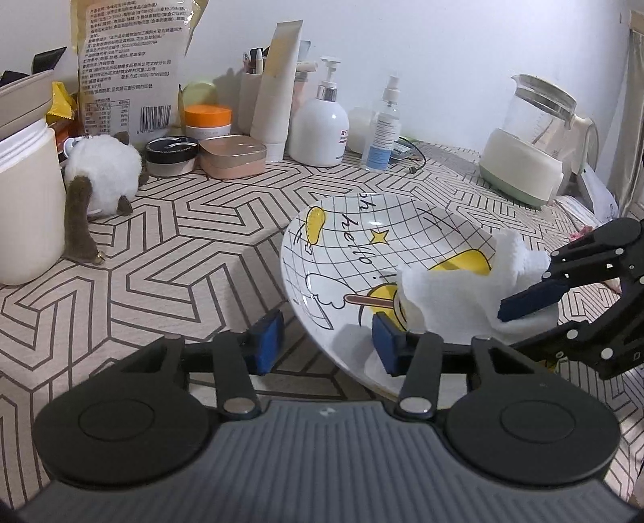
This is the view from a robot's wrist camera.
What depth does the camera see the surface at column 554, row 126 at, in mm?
387mm from the camera.
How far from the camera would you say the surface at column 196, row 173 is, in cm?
Looks like 30.9cm.
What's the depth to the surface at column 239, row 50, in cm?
The surface at column 239, row 50 sits about 39.6cm away.
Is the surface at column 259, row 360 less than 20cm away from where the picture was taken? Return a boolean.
True
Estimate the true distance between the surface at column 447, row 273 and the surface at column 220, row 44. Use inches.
Best guess: 18.2in.
